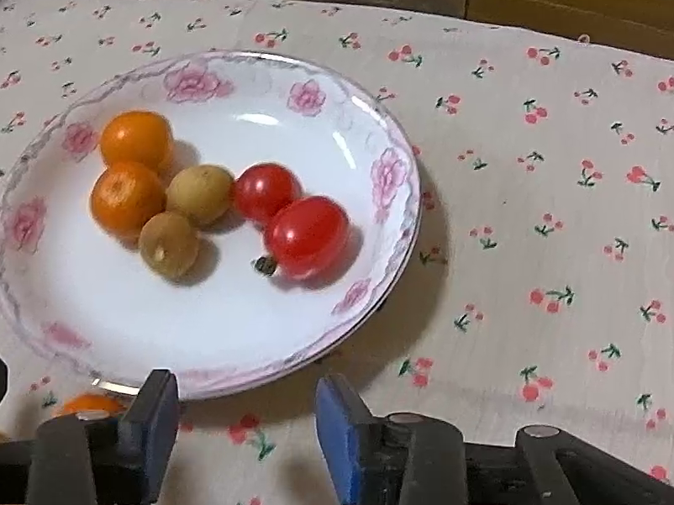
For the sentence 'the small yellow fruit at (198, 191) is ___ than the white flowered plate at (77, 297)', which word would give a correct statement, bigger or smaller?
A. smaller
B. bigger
A. smaller
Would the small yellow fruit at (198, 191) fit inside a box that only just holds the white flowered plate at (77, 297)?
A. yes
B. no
A. yes
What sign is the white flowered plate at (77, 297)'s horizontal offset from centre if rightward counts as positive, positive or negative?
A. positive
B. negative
B. negative
